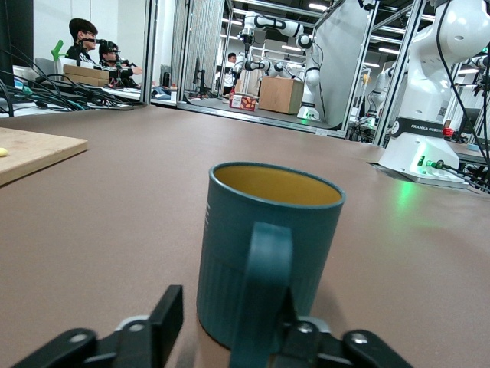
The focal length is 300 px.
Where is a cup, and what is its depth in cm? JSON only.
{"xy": [271, 220], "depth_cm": 13.0}
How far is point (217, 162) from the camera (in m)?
0.594
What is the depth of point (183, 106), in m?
1.870
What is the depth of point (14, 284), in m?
0.187
